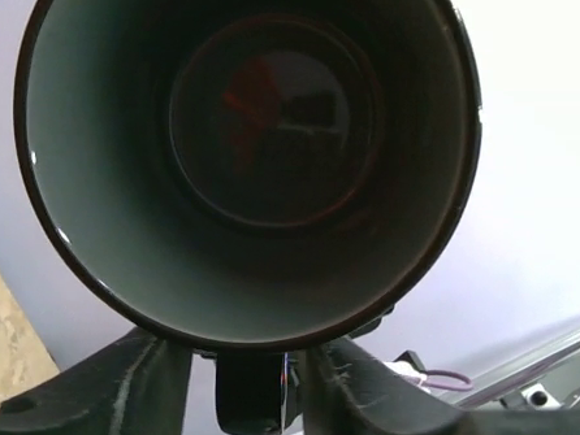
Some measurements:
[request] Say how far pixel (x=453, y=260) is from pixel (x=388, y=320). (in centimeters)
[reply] about 13.8 cm
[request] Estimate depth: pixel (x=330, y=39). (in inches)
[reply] about 5.8 in
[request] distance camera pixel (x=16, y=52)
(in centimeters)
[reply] about 66.4 cm
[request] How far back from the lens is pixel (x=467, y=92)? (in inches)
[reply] about 3.7 in
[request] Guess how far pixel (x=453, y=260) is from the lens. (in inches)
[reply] about 31.5 in
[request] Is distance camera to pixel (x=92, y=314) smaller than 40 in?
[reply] yes
